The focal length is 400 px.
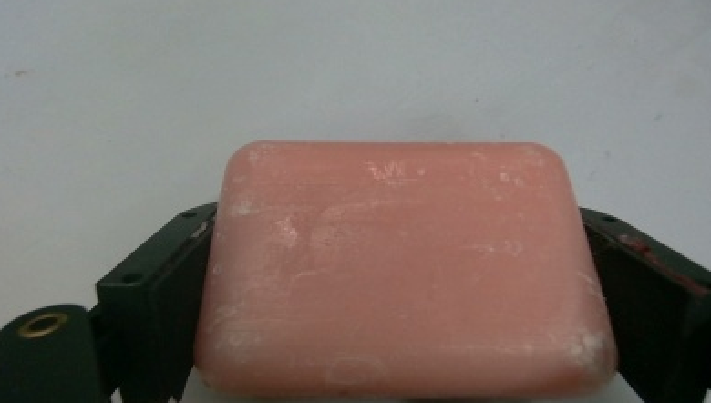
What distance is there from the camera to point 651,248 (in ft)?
0.23

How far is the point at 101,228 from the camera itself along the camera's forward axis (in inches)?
4.31

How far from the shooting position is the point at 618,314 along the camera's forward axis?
0.07 meters

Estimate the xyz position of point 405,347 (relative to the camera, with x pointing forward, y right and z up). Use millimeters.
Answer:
(63, 8, -23)

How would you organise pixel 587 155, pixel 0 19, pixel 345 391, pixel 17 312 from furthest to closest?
pixel 0 19 > pixel 587 155 > pixel 17 312 > pixel 345 391

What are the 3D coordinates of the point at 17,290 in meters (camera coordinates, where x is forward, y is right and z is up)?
(0.101, -0.088, -0.023)

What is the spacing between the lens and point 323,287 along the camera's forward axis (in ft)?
0.22

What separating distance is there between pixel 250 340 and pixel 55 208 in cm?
8.7

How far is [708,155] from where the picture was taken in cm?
12.3

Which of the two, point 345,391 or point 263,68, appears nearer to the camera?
point 345,391

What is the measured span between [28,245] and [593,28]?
201 mm

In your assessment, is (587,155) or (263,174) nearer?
(263,174)

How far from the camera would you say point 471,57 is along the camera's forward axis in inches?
5.60

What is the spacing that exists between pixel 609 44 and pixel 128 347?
6.89 inches

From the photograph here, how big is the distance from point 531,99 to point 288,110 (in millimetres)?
81

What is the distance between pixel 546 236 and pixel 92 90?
14.5 cm

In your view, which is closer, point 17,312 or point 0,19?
point 17,312

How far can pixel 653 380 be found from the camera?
67 millimetres

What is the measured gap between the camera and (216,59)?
140 mm

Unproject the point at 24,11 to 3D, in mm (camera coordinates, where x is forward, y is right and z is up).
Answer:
(152, -128, 73)

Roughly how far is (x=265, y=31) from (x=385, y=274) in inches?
4.58

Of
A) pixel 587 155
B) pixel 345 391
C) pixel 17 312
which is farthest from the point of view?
pixel 587 155

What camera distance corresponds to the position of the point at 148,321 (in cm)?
6.1
